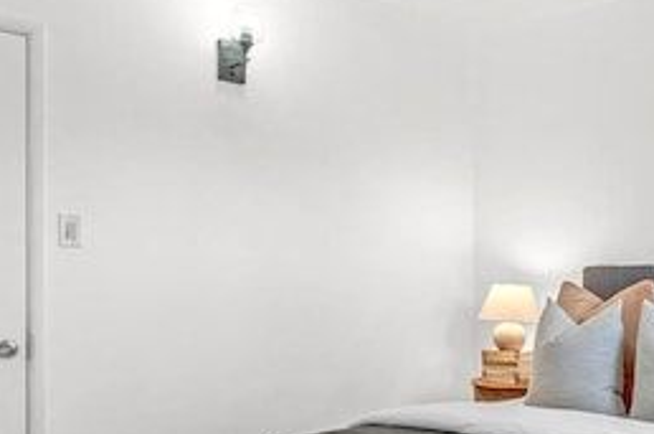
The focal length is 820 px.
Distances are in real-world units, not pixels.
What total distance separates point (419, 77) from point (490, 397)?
5.71ft

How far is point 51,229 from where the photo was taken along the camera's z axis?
322cm

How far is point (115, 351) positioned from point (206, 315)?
40 centimetres

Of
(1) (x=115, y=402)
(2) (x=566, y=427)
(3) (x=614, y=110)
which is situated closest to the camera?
(2) (x=566, y=427)

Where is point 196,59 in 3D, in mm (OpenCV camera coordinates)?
(-509, -641, 3619)

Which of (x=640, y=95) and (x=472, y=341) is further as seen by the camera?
(x=472, y=341)

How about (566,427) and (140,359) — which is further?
(140,359)

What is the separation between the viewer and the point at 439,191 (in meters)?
4.49

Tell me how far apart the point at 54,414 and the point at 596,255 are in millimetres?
2498

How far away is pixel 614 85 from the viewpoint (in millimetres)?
3931

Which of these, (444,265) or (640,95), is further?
(444,265)

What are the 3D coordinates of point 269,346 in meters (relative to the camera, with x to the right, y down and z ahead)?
(-0.24, 0.59, 3.75)

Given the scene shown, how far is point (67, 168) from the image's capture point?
326cm

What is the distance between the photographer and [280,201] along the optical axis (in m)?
3.83

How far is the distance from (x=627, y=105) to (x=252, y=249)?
1915mm

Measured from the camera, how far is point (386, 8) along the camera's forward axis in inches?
169

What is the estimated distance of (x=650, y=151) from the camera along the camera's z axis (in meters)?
3.74

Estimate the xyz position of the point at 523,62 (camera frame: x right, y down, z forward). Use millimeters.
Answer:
(1081, -841, 4413)

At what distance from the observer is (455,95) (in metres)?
4.62

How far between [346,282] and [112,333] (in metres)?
1.16

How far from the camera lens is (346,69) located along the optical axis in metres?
4.12

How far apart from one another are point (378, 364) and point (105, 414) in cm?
140

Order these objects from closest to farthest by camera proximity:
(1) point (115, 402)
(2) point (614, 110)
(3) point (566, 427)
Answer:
1. (3) point (566, 427)
2. (1) point (115, 402)
3. (2) point (614, 110)
